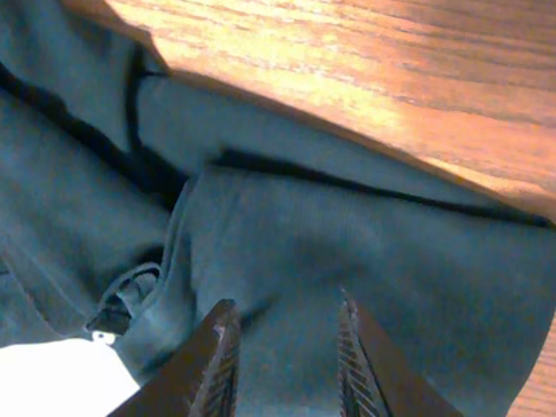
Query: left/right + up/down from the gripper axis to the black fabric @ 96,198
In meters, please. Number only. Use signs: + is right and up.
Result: [-0.09, -0.02]
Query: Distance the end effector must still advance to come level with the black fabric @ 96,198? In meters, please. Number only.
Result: 0.10
